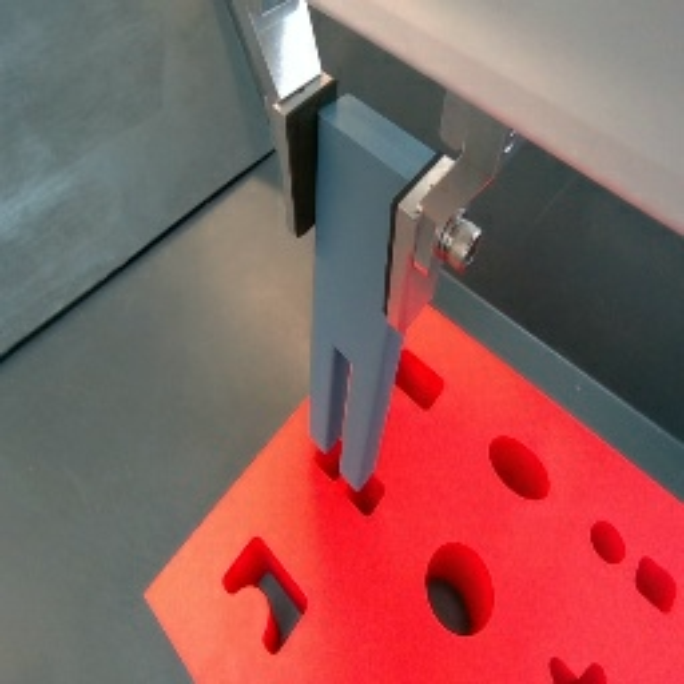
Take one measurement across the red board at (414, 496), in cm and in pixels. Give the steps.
Physical span: about 26.2 cm
Edge pixels: (223, 496), (674, 496)
Span in the image = 674 - 223 = 451 px
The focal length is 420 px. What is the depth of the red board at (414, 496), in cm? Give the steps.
Depth = focal length * physical span / span in the image = 420 * 26.2 / 451 = 24.4 cm
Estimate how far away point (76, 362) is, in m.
0.348
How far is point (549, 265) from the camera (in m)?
0.337
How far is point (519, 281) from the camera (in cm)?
35.6
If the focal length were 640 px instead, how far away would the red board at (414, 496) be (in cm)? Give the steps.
Depth = focal length * physical span / span in the image = 640 * 26.2 / 451 = 37.2 cm
